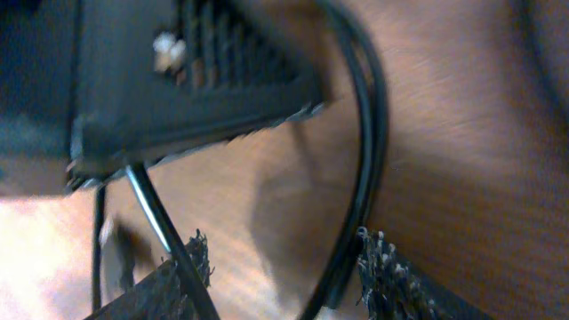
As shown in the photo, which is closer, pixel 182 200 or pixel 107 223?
pixel 182 200

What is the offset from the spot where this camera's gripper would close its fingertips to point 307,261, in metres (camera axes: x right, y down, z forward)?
(0.010, 0.004, 0.013)

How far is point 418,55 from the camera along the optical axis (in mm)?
98

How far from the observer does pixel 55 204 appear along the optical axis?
0.638 ft

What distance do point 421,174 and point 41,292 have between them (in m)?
0.243

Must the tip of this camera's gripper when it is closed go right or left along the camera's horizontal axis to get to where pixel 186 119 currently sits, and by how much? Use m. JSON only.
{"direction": "left", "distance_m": 0.019}

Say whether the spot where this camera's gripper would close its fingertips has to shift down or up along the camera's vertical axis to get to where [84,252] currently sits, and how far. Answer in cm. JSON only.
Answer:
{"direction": "down", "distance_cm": 2.1}

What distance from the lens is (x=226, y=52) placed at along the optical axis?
0.236 ft

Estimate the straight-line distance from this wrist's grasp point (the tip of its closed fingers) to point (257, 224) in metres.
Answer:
0.028

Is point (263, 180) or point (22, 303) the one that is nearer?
point (263, 180)

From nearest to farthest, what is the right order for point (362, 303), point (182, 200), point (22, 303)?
point (362, 303) < point (182, 200) < point (22, 303)

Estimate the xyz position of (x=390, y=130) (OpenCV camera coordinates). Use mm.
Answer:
(37, -10, 99)

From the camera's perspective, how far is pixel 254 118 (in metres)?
0.076

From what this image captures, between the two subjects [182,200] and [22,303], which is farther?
[22,303]

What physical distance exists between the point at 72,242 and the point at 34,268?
0.050 m

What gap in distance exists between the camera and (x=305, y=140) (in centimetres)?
11.4

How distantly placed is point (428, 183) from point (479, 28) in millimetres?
52

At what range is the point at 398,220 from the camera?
95mm

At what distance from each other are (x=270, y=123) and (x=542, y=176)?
78 millimetres

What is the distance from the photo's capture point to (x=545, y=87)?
0.081 metres

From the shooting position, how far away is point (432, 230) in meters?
0.090

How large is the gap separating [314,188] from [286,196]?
1.2 centimetres

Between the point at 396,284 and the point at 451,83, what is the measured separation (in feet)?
0.214

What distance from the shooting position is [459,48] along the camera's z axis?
92mm

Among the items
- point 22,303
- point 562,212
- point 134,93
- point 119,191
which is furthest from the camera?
point 22,303

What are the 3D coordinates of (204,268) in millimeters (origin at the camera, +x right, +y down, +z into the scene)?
(-25, 36, 94)

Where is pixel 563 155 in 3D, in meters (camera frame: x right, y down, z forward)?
(0.076, -0.001, 0.078)
